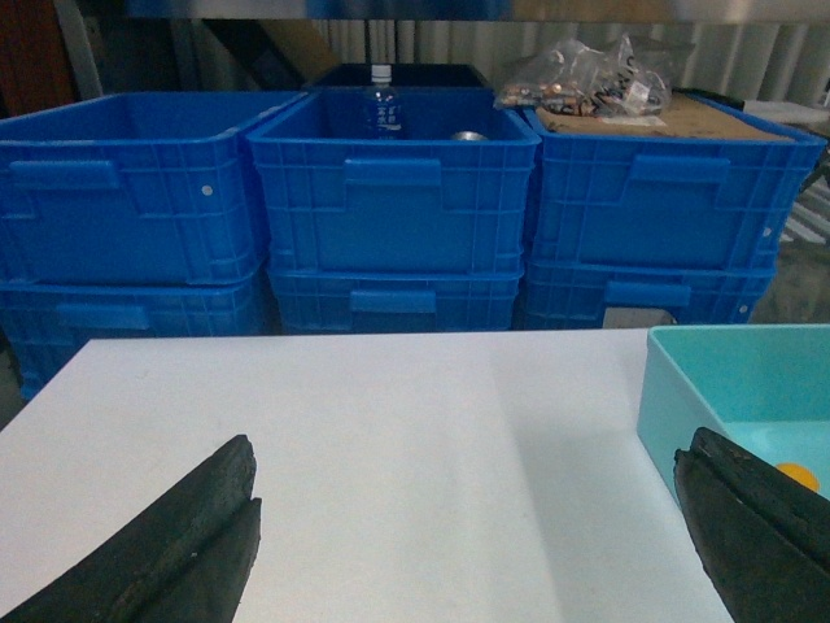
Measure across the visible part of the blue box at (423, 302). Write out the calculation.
True span ~ 29.0 cm
Edges: (279, 302), (512, 302)
Apparent span = 512 - 279 = 233 px
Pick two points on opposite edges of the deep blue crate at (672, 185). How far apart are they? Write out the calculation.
True span ~ 30.2 cm
Edges: (538, 185), (799, 185)
Apparent span = 799 - 538 = 261 px
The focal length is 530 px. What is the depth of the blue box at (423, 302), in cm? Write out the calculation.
Distance from the camera = focal length * true span / apparent span = 530 * 29.0 / 233 = 66.0 cm
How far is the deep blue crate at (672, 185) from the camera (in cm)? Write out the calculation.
Distance from the camera = focal length * true span / apparent span = 530 * 30.2 / 261 = 61.3 cm
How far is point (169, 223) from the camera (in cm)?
55.3
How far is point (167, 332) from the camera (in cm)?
61.4
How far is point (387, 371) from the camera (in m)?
0.547
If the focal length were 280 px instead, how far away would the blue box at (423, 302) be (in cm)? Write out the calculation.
Distance from the camera = focal length * true span / apparent span = 280 * 29.0 / 233 = 34.8 cm
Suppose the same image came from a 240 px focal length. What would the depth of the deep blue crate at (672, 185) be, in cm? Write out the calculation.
Distance from the camera = focal length * true span / apparent span = 240 * 30.2 / 261 = 27.8 cm
